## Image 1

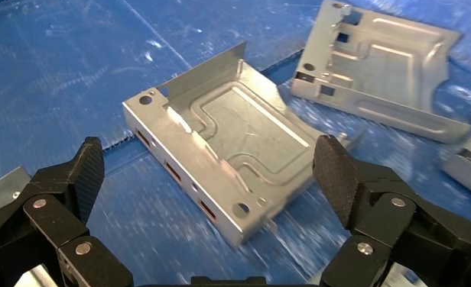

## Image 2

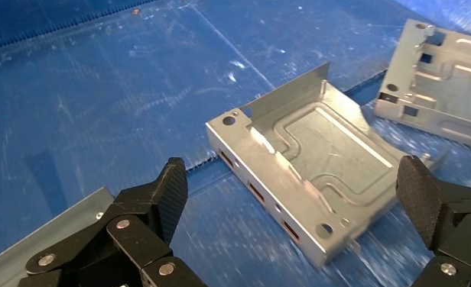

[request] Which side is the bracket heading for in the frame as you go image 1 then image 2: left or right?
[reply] right
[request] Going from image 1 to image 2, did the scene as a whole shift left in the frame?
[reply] no
